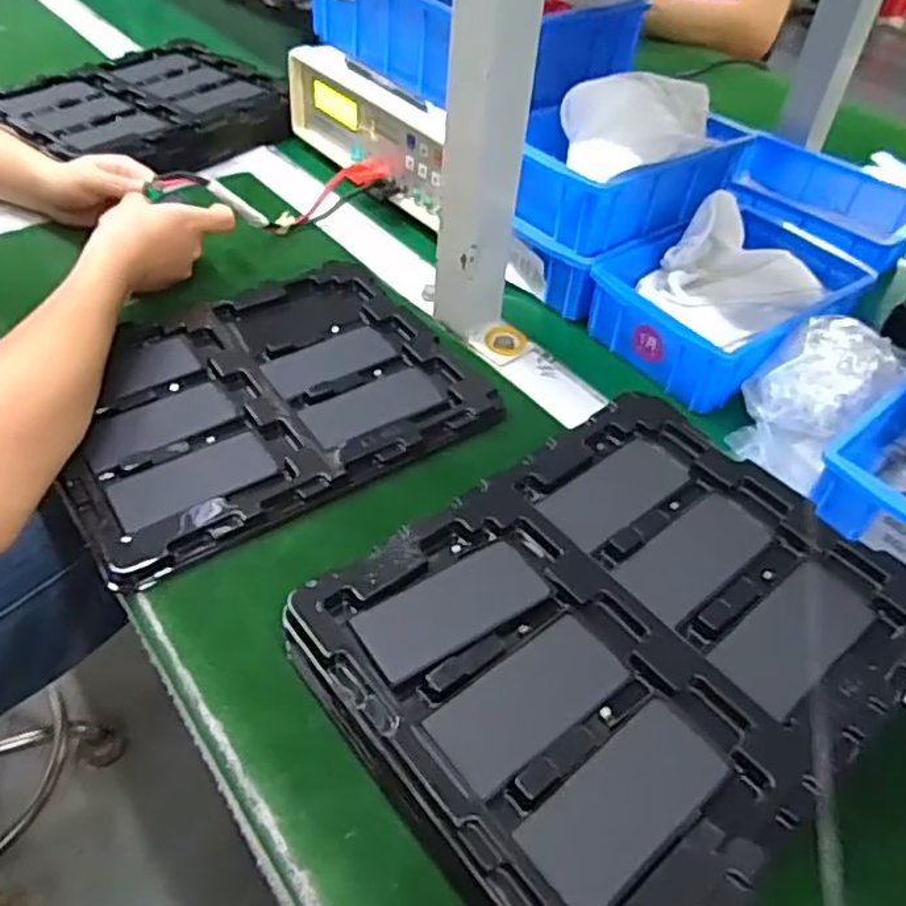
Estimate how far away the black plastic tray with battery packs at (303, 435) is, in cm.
53.6
